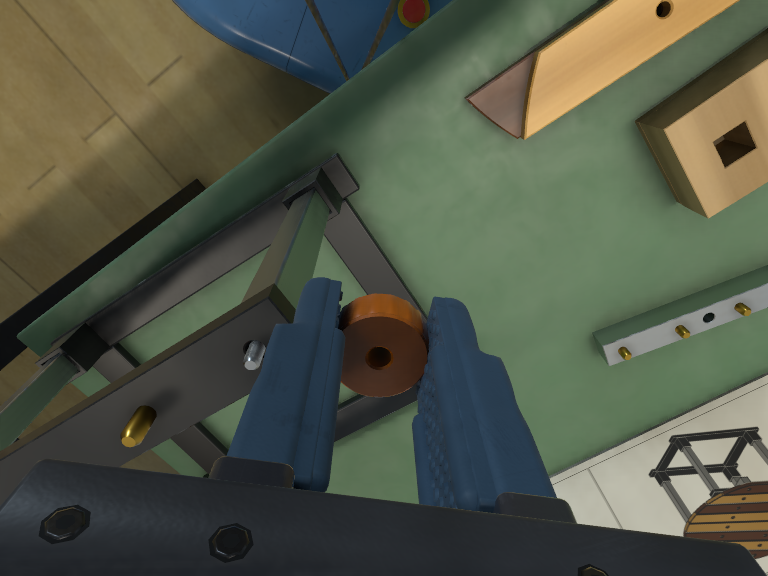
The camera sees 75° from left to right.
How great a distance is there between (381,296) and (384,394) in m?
0.029

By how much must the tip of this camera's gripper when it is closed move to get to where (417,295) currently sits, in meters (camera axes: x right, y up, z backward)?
(0.031, 0.006, -0.287)

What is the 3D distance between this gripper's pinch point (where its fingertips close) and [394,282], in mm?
269

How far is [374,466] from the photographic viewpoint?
528mm

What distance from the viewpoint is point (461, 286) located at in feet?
1.434

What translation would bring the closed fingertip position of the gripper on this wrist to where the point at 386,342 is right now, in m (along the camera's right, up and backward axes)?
(0.002, -0.003, 0.016)

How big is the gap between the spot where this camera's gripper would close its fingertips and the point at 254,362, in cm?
5.2

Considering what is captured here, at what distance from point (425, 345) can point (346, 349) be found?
0.86 inches

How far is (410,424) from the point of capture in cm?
50.4

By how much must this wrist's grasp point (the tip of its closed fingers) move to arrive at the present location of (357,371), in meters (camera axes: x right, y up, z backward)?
(-0.006, -0.011, 0.011)

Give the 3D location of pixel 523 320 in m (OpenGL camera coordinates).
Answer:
(0.127, -0.029, -0.453)

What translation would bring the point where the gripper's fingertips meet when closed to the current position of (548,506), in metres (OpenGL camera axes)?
(0.028, -0.023, 0.073)

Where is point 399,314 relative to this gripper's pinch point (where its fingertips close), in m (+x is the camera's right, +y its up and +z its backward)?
(0.005, 0.005, 0.017)

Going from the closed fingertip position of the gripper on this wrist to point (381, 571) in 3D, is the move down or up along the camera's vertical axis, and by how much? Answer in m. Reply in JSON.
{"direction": "down", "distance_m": 0.019}

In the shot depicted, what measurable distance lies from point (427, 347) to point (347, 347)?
0.073ft

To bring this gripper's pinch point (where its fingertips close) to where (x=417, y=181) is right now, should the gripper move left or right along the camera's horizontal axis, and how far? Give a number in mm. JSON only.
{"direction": "right", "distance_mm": 28}

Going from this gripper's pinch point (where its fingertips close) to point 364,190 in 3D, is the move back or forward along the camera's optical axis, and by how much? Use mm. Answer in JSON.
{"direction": "forward", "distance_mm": 246}

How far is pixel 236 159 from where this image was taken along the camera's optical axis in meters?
1.095

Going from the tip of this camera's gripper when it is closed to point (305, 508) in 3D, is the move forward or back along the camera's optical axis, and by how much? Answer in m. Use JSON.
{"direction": "back", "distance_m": 0.092}

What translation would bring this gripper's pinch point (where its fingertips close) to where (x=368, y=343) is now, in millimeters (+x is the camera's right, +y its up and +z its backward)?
(-3, -3, 15)
